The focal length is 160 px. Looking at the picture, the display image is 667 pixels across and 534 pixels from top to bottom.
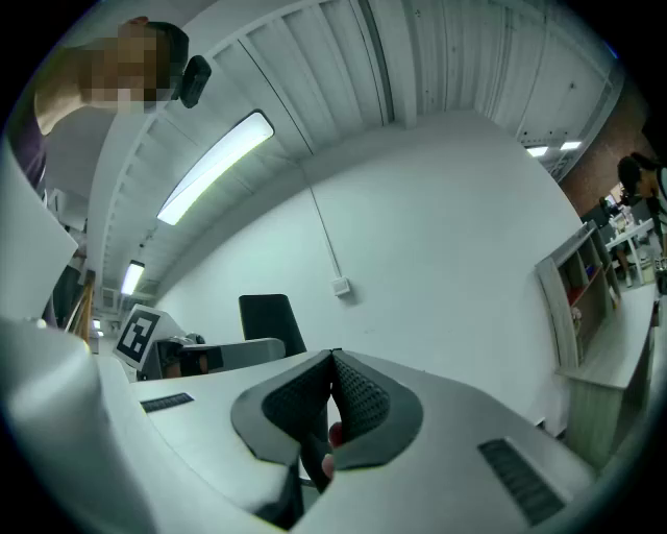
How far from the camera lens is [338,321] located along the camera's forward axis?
835 millimetres

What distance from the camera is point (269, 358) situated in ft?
0.434

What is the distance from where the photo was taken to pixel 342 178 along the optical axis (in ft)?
3.741

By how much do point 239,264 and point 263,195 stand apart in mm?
728

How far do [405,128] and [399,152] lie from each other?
0.413 m

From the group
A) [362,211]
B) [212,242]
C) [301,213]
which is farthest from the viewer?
[212,242]

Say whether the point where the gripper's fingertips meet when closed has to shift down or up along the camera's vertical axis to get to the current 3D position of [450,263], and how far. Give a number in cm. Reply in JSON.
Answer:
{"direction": "up", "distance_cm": 7.7}

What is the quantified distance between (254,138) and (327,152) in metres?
0.747

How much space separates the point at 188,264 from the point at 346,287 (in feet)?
7.228

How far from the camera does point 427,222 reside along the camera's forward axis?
827 mm

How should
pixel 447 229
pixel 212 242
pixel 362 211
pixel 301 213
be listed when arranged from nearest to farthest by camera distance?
pixel 447 229 < pixel 362 211 < pixel 301 213 < pixel 212 242

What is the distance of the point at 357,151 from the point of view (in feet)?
3.903

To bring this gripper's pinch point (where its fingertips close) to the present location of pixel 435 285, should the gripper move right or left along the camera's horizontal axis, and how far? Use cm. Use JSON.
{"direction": "right", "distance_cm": 52.5}

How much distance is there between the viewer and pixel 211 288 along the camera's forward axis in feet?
4.346

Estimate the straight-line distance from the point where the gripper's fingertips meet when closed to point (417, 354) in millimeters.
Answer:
780

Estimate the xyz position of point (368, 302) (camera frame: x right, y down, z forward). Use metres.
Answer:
(0.183, 0.187, 0.813)

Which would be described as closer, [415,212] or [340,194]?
[415,212]

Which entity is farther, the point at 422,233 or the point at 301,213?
the point at 301,213

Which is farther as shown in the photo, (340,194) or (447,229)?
(340,194)

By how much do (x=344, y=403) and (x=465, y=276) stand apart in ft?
2.955

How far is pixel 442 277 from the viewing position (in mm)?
720

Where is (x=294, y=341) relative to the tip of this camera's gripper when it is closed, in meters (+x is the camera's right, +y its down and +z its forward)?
(-0.037, 0.030, 0.059)

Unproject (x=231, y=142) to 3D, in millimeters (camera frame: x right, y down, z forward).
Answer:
(-668, -823, 762)

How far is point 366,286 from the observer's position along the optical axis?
84.2 cm

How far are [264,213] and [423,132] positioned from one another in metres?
1.633

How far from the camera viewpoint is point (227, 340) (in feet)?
3.493

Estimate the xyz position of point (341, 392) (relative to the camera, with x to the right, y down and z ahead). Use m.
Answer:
(0.005, 0.083, 0.088)
